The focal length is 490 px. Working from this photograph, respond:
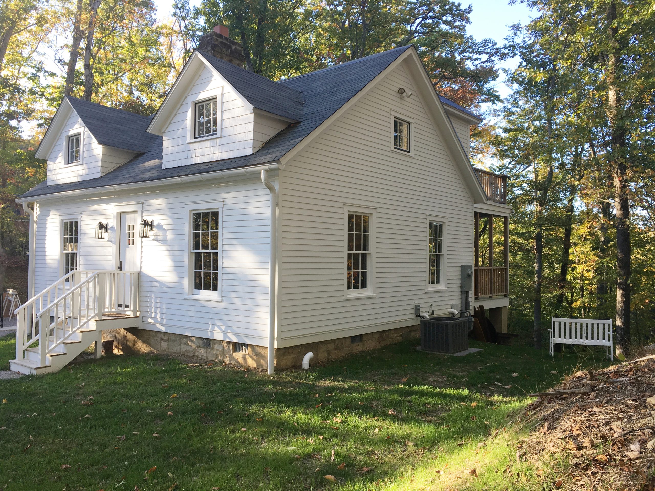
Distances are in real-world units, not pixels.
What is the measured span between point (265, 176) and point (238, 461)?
4869 mm

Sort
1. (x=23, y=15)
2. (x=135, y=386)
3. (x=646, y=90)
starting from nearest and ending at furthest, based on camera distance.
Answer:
(x=135, y=386) < (x=646, y=90) < (x=23, y=15)

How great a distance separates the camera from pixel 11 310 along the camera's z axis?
17844mm

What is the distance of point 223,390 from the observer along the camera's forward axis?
7477 mm

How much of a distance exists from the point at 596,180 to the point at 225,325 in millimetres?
12308

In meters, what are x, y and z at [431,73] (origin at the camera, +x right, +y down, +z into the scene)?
(5.33, -8.82, 24.89)

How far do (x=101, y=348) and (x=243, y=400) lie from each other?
5.89 meters

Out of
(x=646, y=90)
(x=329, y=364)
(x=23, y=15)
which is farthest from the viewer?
(x=23, y=15)

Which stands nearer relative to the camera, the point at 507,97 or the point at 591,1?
the point at 591,1

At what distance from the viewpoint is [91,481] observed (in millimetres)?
4574

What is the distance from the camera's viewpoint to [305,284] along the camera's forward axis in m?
9.18

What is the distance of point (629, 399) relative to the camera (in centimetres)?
438

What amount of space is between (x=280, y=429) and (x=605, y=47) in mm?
14413

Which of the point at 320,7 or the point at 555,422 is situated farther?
the point at 320,7

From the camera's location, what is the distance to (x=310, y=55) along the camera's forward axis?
25391mm

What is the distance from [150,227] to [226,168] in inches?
119

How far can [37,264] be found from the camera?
47.1ft

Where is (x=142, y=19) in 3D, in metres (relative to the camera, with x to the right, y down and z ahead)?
(-10.14, -12.43, 26.70)

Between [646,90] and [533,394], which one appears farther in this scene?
[646,90]

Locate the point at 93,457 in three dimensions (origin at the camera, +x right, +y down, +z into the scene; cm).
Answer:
(-246, 223, 510)

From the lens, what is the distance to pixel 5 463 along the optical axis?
500 centimetres

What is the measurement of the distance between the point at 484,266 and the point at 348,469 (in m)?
12.9

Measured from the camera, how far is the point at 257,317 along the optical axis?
29.3 feet
